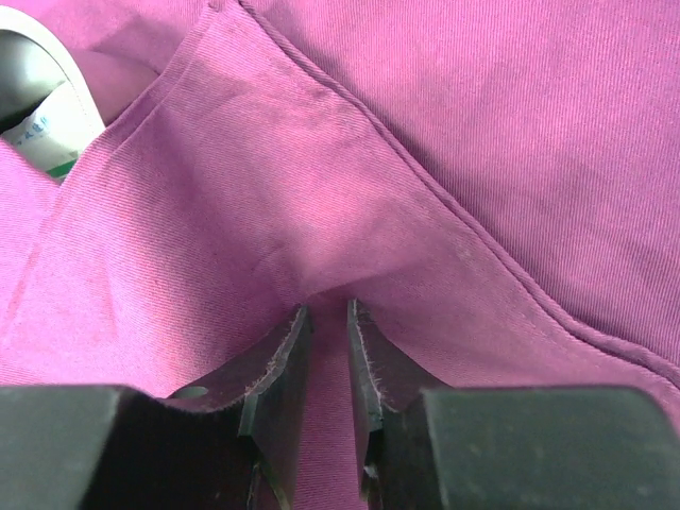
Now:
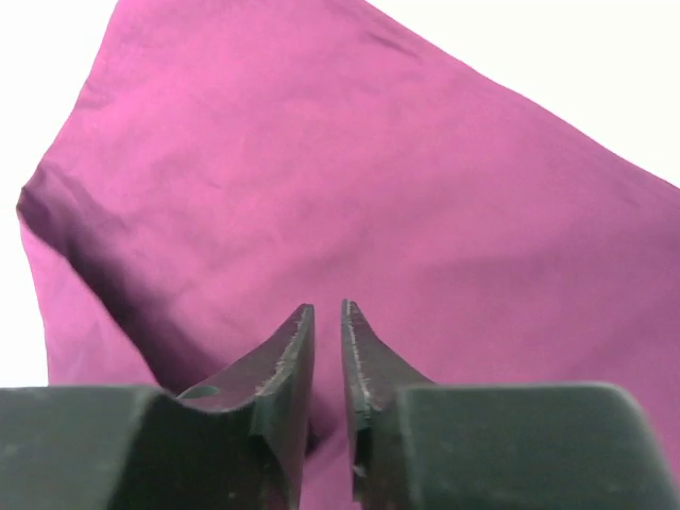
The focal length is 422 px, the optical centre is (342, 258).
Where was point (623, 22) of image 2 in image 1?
out of view
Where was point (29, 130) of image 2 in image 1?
out of view
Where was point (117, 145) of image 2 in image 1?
out of view
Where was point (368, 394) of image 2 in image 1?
on the gripper
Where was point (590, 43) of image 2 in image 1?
out of view
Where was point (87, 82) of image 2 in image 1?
out of view
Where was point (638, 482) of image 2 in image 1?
on the gripper
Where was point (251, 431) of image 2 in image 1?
on the gripper
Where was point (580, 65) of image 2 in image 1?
out of view
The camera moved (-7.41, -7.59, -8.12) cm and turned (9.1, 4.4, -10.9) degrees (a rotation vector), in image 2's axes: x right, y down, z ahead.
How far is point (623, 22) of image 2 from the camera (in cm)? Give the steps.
In image 1: out of view, so can't triangulate
Estimated depth ≈ 18.3 cm
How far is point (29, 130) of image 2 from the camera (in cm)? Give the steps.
In image 1: out of view, so can't triangulate
Estimated depth ≈ 29.7 cm
